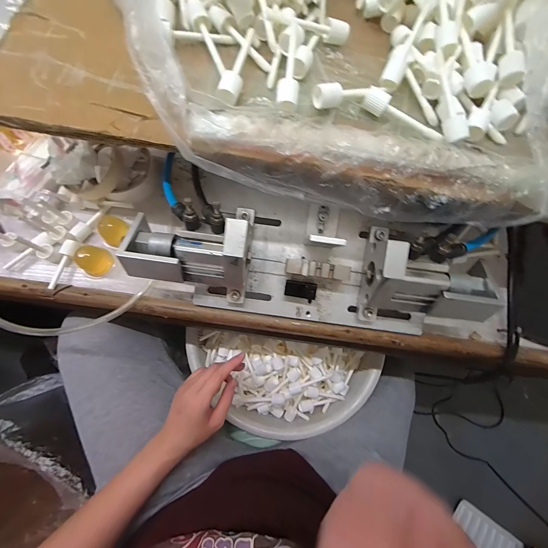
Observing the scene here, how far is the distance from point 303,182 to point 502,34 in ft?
0.779

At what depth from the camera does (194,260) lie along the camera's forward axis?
0.287m

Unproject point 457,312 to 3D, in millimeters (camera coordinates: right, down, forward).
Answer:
(188, 39, 286)

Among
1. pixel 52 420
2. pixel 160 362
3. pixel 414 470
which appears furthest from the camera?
pixel 414 470

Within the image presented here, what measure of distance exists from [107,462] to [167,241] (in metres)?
0.312

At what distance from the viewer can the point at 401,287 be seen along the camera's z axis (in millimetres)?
280

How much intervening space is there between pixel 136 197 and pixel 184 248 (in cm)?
16.8

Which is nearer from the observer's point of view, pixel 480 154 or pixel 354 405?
pixel 480 154

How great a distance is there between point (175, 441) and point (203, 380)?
7.9cm

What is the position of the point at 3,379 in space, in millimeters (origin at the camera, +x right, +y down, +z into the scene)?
(-1103, 430, 1137)

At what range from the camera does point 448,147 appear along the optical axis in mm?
236

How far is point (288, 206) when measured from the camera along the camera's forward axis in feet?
1.097

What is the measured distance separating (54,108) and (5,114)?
0.041 m

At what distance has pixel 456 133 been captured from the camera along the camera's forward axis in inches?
9.61

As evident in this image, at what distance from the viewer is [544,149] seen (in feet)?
0.705

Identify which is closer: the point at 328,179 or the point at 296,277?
the point at 328,179

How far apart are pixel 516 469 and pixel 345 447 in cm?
98.4

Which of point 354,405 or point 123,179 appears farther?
point 354,405

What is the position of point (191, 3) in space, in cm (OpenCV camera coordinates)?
(-7.8, -25.7, 26.5)

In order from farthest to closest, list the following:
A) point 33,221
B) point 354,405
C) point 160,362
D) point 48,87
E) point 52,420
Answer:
1. point 52,420
2. point 354,405
3. point 160,362
4. point 33,221
5. point 48,87

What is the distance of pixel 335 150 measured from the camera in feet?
0.743

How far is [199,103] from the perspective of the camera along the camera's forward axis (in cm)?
23.4

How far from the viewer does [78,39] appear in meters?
0.278
